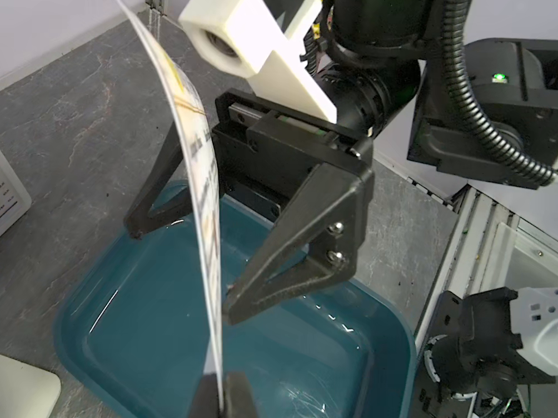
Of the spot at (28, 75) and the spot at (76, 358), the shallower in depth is the spot at (76, 358).
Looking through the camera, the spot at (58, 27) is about 61.9 cm away.
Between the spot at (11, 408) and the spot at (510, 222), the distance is 78.0 cm.
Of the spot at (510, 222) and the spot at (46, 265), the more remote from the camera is the spot at (510, 222).
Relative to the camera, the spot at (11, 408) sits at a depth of 35.8 cm.
